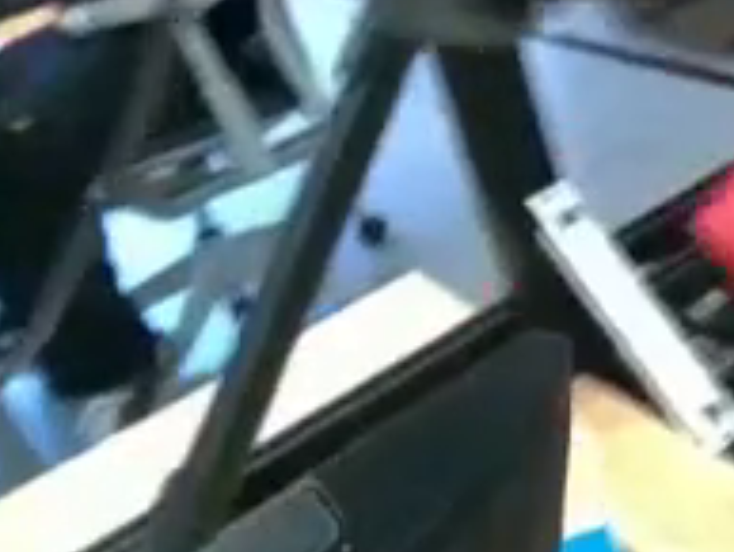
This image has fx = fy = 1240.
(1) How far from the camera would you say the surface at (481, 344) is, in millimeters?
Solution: 651 millimeters
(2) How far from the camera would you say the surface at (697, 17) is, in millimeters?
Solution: 159 millimeters
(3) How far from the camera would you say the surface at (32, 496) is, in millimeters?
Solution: 697 millimeters
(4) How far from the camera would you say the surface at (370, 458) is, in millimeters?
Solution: 82 millimeters
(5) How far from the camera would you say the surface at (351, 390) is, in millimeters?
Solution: 646 millimeters
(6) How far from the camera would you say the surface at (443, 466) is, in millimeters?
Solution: 79 millimeters
